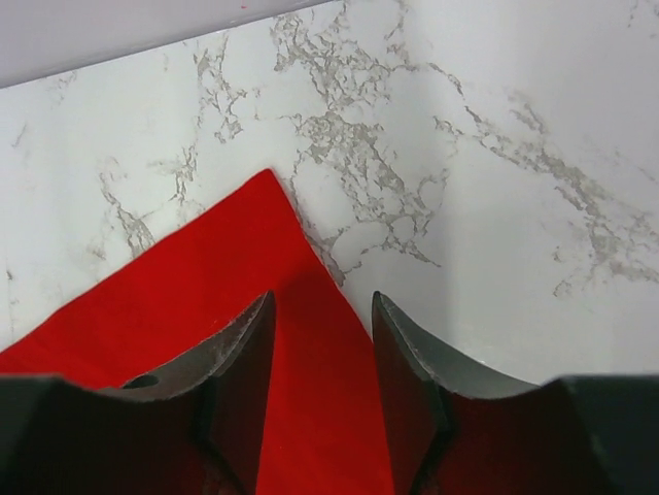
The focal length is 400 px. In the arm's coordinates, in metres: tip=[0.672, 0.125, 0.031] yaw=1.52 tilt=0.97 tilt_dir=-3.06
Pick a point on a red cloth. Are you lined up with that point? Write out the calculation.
Red cloth: at (245, 248)
Going straight down, the gripper lands at: (327, 303)
Offset right in the image ~ -0.033 m
Offset up in the image ~ 0.022 m
Image right, in the arm's axes = (cos(yaw), sin(yaw)) = (cos(1.52), sin(1.52)) = (0.051, 0.999)
Image up, in the arm's axes = (-sin(yaw), cos(yaw)) = (-0.999, 0.051)
Move = offset right * image right + offset up * image up = -0.033 * (0.051, 0.999) + 0.022 * (-0.999, 0.051) = (-0.024, -0.032) m
Target = tip + move = (0.672, 0.125) + (-0.024, -0.032) = (0.648, 0.093) m
Distance to move = sqrt((-0.024)**2 + (-0.032)**2) = 0.040 m
Lined up (within 0.02 m)? 0.040 >= 0.02, so no
